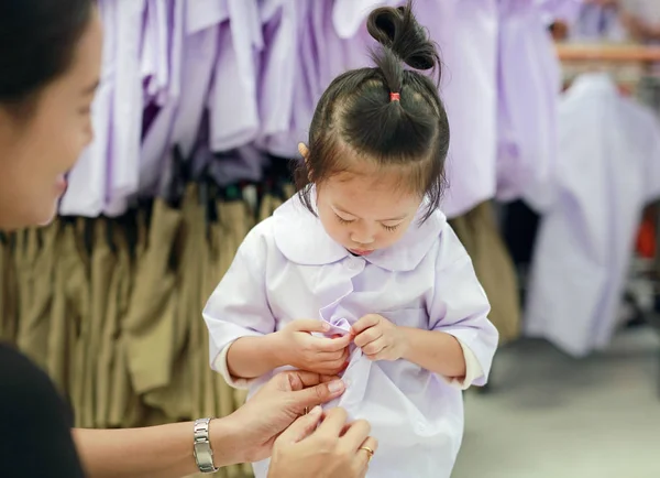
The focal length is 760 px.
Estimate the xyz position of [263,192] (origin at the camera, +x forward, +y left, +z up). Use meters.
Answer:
(1.42, 0.12, 0.09)

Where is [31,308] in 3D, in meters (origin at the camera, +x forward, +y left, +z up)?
(1.42, 0.56, -0.13)

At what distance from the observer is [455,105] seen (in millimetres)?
1340

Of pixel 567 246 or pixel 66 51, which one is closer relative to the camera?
pixel 66 51

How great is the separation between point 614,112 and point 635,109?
0.08 metres

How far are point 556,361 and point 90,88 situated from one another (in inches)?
77.2

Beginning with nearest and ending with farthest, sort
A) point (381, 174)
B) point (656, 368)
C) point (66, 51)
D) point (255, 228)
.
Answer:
1. point (66, 51)
2. point (381, 174)
3. point (255, 228)
4. point (656, 368)

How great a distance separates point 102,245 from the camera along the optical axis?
4.66 ft

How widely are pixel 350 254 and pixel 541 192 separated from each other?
1.19 meters

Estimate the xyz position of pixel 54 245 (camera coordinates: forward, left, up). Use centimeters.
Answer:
(143, 52, -1)

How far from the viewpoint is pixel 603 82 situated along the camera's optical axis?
2074mm

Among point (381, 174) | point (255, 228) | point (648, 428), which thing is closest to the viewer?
point (381, 174)

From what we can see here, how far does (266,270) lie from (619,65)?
182 centimetres

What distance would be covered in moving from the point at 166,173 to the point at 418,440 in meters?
0.80

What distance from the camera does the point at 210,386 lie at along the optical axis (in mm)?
1395

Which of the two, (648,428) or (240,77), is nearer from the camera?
(240,77)

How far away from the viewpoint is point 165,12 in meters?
1.29

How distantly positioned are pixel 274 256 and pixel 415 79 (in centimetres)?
25

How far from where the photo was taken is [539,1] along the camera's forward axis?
148cm

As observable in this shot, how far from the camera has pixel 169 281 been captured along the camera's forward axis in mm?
1417

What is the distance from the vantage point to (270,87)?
1.32 meters

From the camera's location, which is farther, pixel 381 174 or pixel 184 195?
pixel 184 195

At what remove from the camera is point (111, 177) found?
4.30 ft
